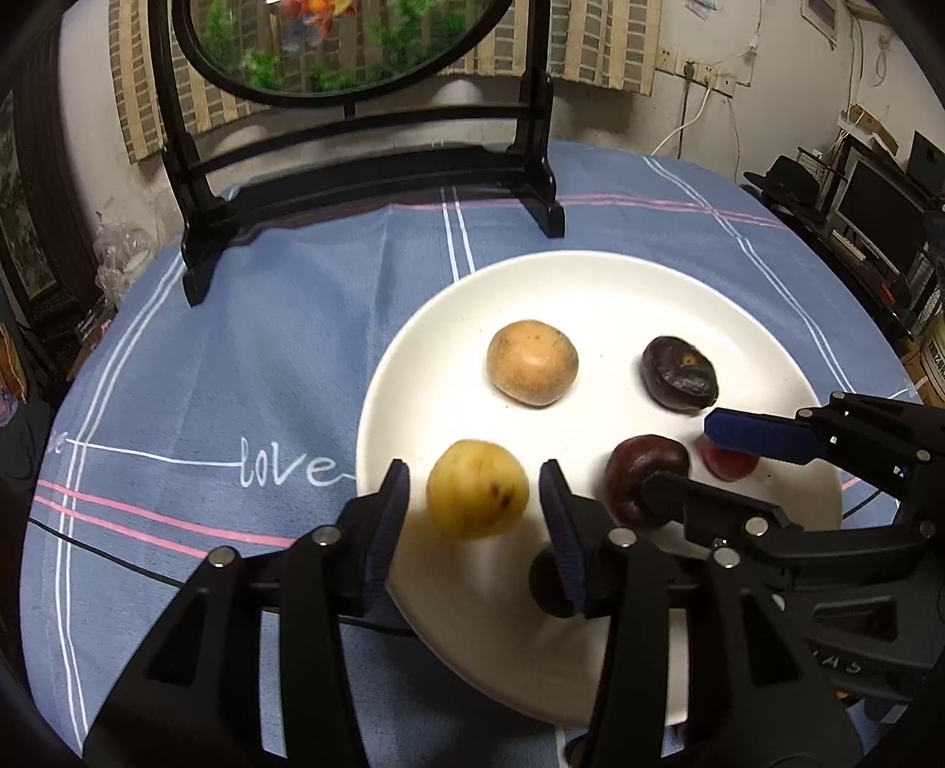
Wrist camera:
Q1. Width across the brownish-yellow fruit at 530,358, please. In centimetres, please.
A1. I'd put it at 4.4 centimetres.

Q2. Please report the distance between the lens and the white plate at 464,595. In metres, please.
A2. Close to 0.118 metres.

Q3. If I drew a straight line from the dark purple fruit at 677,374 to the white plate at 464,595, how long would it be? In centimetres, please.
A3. About 14.5 centimetres apart.

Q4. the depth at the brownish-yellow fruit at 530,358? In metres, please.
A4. Around 0.166 metres.

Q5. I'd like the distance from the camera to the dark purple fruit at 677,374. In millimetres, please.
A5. Around 167 millimetres.

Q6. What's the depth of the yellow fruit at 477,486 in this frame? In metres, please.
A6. Somewhere near 0.119 metres.

